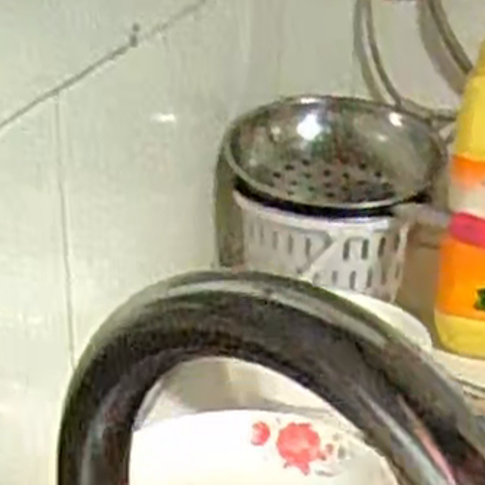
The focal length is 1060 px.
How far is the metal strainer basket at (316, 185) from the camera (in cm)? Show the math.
Edges: (215, 197), (441, 197)
Real size ≈ 19.7 cm
Apparent size = 441 - 215 = 226 px
Distance from the camera = focal length × real size / apparent size = 1060 × 19.7 / 226 = 92.4 cm
